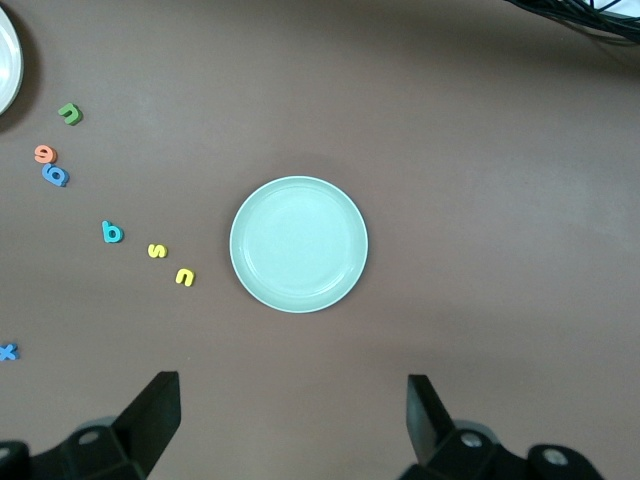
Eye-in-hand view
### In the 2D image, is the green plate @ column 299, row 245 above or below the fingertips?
Above.

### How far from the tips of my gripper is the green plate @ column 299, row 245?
Roughly 0.418m.

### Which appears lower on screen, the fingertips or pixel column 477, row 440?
Pixel column 477, row 440.

